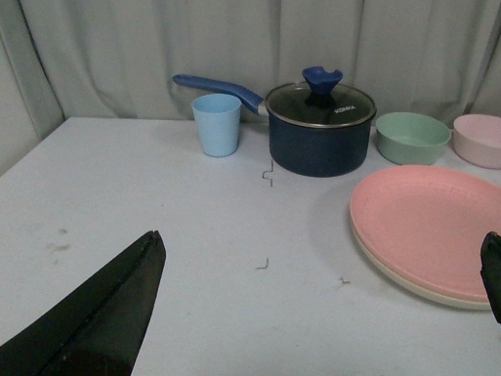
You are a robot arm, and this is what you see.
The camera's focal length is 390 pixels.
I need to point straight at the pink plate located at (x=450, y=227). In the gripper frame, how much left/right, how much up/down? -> Right 20.2 cm; down 24.7 cm.
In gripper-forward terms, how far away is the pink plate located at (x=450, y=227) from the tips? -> 28.9 cm.
